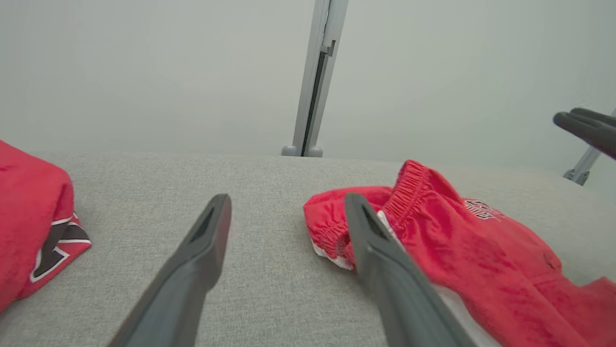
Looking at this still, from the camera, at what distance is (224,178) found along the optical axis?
340 mm

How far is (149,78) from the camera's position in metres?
0.605

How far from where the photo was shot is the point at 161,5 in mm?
544

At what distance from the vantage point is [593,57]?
83.3cm

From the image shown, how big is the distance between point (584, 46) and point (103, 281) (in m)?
1.196

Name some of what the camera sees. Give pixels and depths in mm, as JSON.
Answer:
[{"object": "gathered elastic waistband", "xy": [410, 183], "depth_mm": 231}]

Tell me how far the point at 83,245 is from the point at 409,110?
30.43 inches

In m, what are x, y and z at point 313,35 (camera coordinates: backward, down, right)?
(-0.643, -0.307, 0.012)

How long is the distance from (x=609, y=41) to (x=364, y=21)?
758 millimetres

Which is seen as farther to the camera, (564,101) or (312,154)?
(564,101)

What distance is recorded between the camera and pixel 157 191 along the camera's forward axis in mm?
294

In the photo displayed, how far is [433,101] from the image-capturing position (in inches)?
31.32

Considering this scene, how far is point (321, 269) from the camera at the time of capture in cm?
23.8

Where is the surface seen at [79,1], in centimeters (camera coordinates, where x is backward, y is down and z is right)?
(-50.7, -32.3, -42.6)

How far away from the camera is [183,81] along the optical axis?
0.625 meters

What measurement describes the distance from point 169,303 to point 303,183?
0.982 ft

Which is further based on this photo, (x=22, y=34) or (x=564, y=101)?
(x=564, y=101)

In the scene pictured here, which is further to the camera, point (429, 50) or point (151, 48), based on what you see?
point (429, 50)
